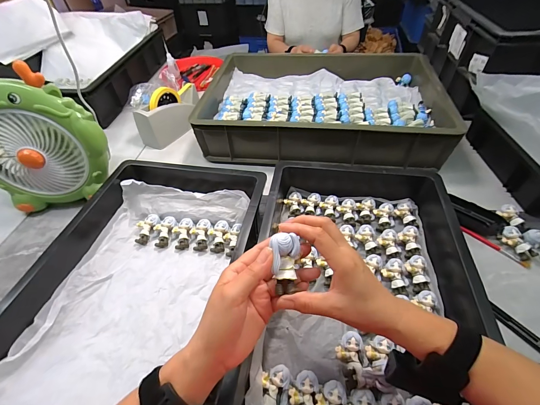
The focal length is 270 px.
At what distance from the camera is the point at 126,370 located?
14.40 inches

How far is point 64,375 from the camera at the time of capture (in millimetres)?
356

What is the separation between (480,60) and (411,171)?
0.33 m

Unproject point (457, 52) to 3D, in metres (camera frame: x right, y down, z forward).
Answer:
(0.458, -0.367, 0.665)

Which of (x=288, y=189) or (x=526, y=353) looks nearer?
(x=526, y=353)

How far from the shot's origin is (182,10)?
181.0cm

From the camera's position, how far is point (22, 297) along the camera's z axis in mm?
369

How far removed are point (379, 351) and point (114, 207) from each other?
504 millimetres

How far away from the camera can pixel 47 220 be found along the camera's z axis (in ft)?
1.84

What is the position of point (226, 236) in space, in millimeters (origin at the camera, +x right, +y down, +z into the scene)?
(-79, 61, 494)

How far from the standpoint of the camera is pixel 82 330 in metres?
0.40

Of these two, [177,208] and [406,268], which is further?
[177,208]

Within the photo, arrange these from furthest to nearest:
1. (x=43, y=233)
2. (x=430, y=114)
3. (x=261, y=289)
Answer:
1. (x=430, y=114)
2. (x=43, y=233)
3. (x=261, y=289)

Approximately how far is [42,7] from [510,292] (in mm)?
1425

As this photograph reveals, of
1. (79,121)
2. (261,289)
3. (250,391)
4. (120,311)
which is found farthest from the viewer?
(79,121)

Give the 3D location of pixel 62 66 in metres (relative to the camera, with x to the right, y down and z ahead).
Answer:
(-0.704, -0.460, 0.924)

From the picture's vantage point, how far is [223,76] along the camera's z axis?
2.429 ft

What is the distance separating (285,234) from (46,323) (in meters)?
0.38

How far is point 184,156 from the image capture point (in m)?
0.68

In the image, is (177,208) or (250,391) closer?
(250,391)

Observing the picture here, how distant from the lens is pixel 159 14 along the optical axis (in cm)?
126.4

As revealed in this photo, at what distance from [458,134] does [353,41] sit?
0.73 m

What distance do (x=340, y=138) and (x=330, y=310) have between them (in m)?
0.41
